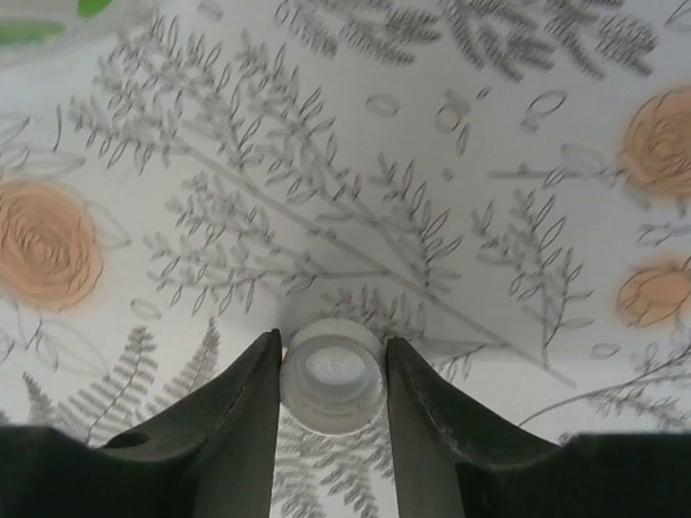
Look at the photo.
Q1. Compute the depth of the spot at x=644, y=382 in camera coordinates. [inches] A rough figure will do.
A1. Approx. 6 inches

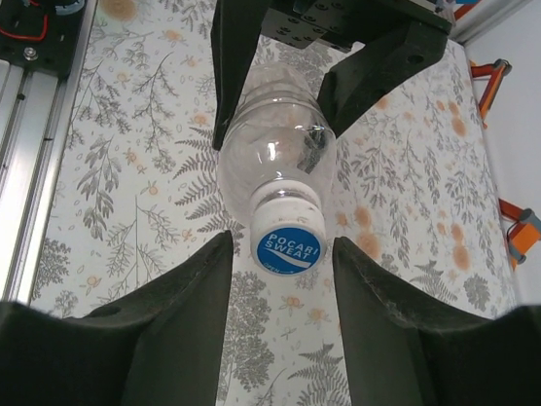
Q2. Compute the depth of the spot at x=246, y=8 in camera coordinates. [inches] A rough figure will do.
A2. Approx. 6 inches

